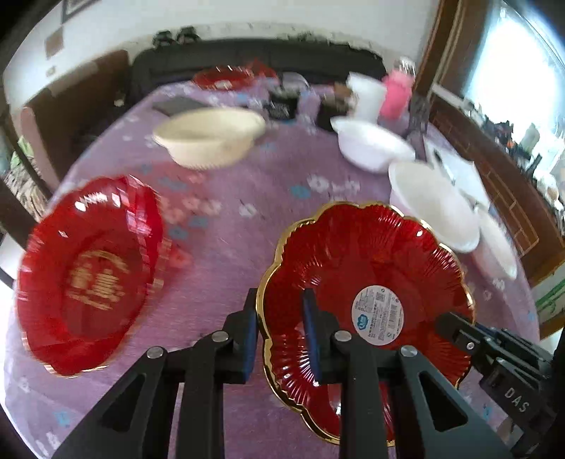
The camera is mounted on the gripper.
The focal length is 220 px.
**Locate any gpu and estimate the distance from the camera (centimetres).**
I can't see the gpu here.

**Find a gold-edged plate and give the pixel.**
(x=371, y=268)

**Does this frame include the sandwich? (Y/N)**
N.

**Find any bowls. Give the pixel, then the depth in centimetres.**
(x=434, y=205), 26.1 centimetres

